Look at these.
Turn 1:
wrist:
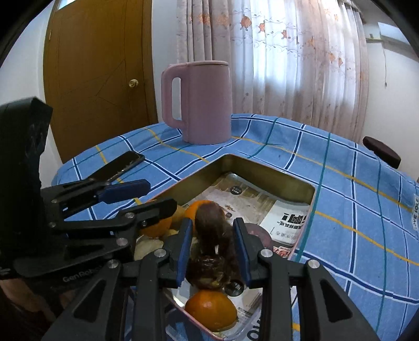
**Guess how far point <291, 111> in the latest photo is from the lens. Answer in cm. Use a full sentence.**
The distance from the camera to point <291, 111> in the latest photo is 113.5cm.

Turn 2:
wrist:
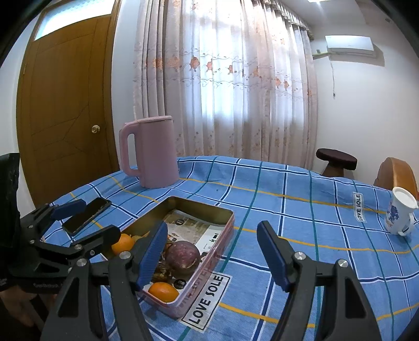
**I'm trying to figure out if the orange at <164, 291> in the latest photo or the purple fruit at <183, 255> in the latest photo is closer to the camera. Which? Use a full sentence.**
Of the orange at <164, 291> in the latest photo and the purple fruit at <183, 255> in the latest photo, the shallower in depth is the orange.

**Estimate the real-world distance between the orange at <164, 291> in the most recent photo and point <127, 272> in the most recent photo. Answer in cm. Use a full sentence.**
Measured in 3D, the distance from the orange at <164, 291> in the most recent photo to point <127, 272> in the most recent photo is 12.2cm.

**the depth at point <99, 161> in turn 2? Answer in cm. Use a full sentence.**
Looking through the camera, point <99, 161> in turn 2 is about 92.8cm away.

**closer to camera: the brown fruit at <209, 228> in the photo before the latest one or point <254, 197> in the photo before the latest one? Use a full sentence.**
Comparing how far the brown fruit at <209, 228> in the photo before the latest one and point <254, 197> in the photo before the latest one are from the camera, the nearer is the brown fruit at <209, 228> in the photo before the latest one.

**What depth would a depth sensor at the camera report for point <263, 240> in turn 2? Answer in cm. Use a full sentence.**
The distance from the camera to point <263, 240> in turn 2 is 10.2cm.

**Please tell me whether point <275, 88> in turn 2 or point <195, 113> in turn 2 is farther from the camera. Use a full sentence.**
Of point <275, 88> in turn 2 and point <195, 113> in turn 2, the one with the larger depth is point <275, 88> in turn 2.

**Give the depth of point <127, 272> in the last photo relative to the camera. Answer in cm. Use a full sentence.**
In camera coordinates, point <127, 272> in the last photo has a depth of 6.4cm.

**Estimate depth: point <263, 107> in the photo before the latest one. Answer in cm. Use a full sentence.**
Relative to the camera, point <263, 107> in the photo before the latest one sits at a depth of 108.1cm.

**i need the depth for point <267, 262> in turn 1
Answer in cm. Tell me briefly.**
Point <267, 262> in turn 1 lies at roughly 7.0cm from the camera.

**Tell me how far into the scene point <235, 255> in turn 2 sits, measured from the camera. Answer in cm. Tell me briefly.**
From the lens, point <235, 255> in turn 2 is about 24.2cm away.

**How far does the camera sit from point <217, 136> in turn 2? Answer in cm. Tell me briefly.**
The depth of point <217, 136> in turn 2 is 133.1cm.

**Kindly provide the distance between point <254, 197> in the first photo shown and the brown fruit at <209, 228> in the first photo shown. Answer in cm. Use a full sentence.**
The straight-line distance between point <254, 197> in the first photo shown and the brown fruit at <209, 228> in the first photo shown is 14.4cm.

